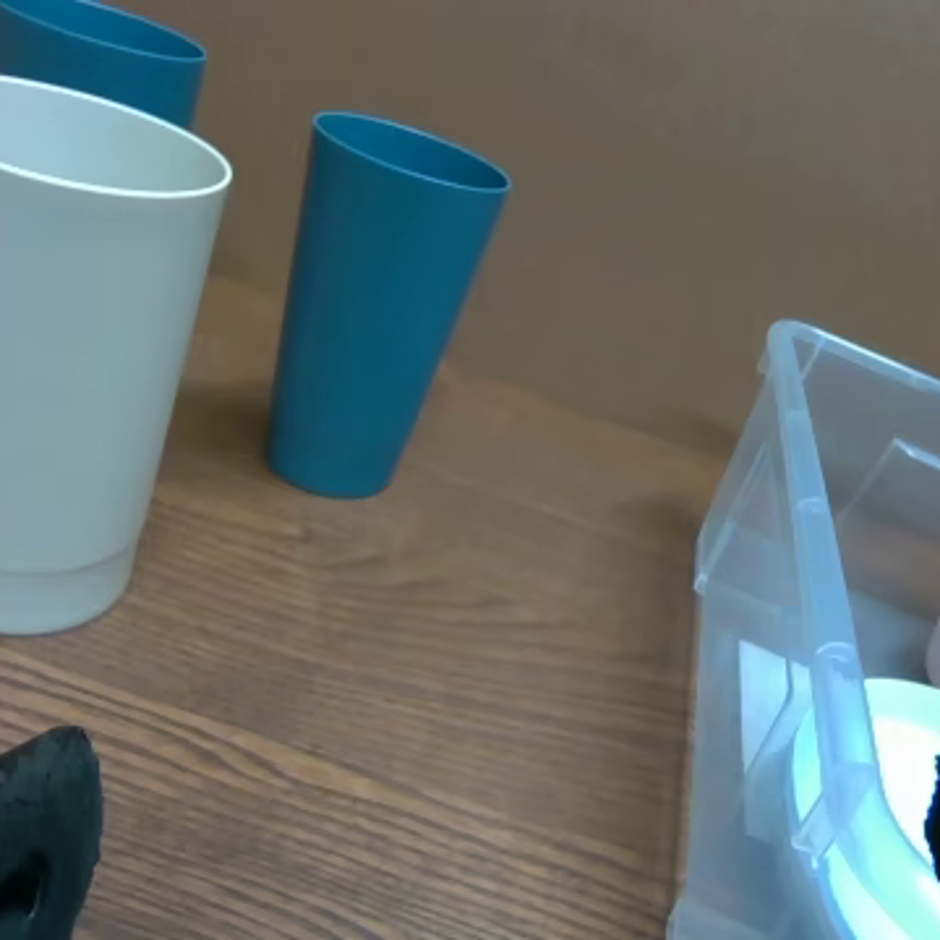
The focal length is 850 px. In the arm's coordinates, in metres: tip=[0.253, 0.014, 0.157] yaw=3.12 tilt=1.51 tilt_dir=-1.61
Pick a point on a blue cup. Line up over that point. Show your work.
Blue cup: at (406, 197)
Spot straight below the gripper: below the picture
Error right in the picture ≈ -0.046 m
Error up in the picture ≈ 0.280 m
Picture right, in the arm's axes = (cos(yaw), sin(yaw)) = (cos(3.12), sin(3.12)) = (-1.000, 0.022)
Picture up, in the arm's axes = (-sin(yaw), cos(yaw)) = (-0.022, -1.000)
Move = error right × picture right + error up × picture up = -0.046 × (-1.000, 0.022) + 0.280 × (-0.022, -1.000) = (0.040, -0.281) m
Goal = tip + move = (0.253, 0.014) + (0.040, -0.281) = (0.293, -0.267) m
Length of the move = √(0.040² + (-0.281)²) = 0.284 m
Lined up to begin with (within 0.02 m)? 0.284 ≥ 0.02, so no
